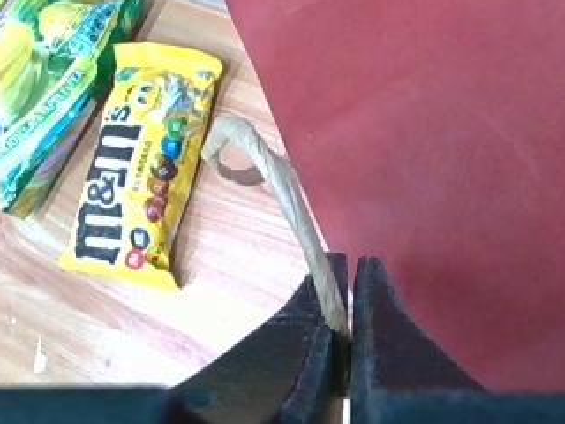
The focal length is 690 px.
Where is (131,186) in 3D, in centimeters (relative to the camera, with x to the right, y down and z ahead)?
(-7.2, -1.3, 34.7)

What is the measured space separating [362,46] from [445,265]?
67mm

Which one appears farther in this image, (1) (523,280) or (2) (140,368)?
(2) (140,368)

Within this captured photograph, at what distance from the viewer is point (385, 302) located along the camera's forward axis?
111 millimetres

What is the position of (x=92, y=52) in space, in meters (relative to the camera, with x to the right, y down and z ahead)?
(-0.100, -0.085, 0.379)

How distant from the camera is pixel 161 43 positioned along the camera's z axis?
1.209 ft

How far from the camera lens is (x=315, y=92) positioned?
0.19 meters

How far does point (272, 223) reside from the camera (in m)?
0.34

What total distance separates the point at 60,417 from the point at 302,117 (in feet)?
0.53

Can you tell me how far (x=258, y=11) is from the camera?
0.678 feet

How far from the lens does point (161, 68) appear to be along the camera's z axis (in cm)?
36.3

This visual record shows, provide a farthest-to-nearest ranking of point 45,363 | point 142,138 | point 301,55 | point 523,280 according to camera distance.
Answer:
point 45,363
point 142,138
point 301,55
point 523,280

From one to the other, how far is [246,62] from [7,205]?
150 millimetres

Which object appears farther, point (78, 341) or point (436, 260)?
point (78, 341)

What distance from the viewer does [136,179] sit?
13.65 inches

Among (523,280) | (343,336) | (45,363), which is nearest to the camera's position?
(343,336)

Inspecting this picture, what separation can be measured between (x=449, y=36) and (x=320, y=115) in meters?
0.04

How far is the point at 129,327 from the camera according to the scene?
362 millimetres

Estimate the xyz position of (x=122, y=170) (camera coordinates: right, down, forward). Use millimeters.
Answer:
(-77, -21, 349)

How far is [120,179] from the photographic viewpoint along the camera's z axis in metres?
0.35

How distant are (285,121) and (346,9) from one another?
0.04 m

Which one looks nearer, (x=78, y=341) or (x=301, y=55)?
(x=301, y=55)

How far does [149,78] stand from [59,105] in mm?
55
